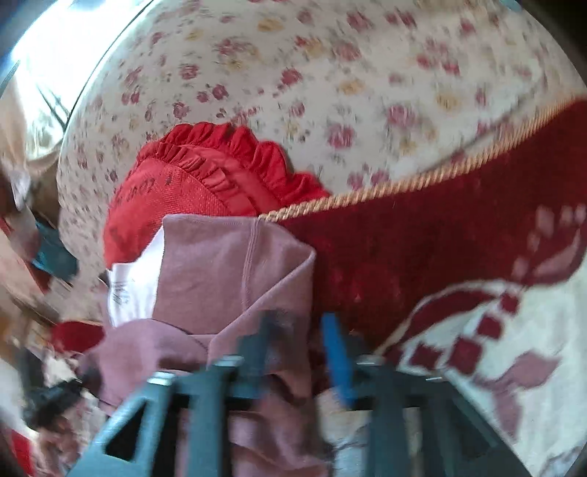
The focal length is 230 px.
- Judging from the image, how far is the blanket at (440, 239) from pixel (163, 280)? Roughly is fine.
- 230 mm
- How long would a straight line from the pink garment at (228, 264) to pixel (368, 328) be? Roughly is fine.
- My estimate is 111 mm.
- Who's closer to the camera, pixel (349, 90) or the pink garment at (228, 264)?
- The pink garment at (228, 264), I think.
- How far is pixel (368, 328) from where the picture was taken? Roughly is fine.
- 159 mm from the camera.
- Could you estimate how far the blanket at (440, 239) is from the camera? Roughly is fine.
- Somewhere near 157 mm.
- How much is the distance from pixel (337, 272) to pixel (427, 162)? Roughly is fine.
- About 131 mm.
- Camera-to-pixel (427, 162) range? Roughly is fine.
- The camera is 166 mm from pixel (427, 162).
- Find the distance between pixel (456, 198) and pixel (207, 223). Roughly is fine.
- Around 206 mm, point to point.
